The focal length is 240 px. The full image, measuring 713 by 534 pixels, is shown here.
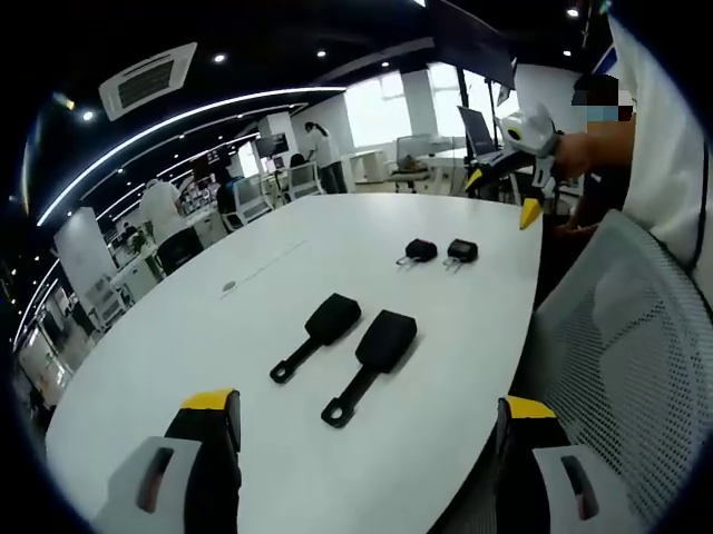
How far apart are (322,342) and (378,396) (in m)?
0.115

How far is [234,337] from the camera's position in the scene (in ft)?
1.170

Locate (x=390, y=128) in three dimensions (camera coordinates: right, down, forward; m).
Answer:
(0.457, -3.118, 3.970)

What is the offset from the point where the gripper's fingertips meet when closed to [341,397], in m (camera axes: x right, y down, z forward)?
(-0.032, 0.066, 0.121)

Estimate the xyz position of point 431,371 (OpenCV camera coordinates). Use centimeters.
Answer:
(7.3, 9.9, 24.9)

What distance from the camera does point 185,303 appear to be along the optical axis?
50.2 cm

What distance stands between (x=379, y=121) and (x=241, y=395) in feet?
16.846

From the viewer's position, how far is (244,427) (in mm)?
217

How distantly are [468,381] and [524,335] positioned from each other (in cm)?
10.3

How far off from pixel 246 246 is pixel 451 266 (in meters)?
0.659

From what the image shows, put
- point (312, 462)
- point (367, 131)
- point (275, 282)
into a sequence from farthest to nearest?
point (367, 131) > point (275, 282) > point (312, 462)

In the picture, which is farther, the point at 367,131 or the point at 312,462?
the point at 367,131

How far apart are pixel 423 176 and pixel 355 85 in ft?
11.282

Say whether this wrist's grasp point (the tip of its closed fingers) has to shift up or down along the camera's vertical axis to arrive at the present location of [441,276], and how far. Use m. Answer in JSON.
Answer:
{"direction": "up", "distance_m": 0.071}

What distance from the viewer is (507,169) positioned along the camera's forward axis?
311 millimetres

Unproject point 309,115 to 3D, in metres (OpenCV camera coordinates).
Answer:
(-1.498, -4.336, 4.783)

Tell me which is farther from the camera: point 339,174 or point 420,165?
point 339,174

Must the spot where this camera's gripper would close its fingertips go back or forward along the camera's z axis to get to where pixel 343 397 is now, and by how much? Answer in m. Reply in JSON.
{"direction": "forward", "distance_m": 0.121}

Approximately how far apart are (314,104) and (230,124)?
7.171 ft

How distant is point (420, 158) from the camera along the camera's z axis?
199.2cm

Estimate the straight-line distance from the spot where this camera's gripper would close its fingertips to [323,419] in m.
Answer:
0.142

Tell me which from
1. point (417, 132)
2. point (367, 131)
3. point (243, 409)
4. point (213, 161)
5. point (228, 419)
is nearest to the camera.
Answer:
point (228, 419)

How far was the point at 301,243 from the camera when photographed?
0.634 m

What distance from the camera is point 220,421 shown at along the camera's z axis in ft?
0.214

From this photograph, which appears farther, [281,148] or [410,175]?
[281,148]

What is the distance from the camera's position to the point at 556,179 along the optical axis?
253mm

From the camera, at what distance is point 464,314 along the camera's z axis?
30.7 centimetres
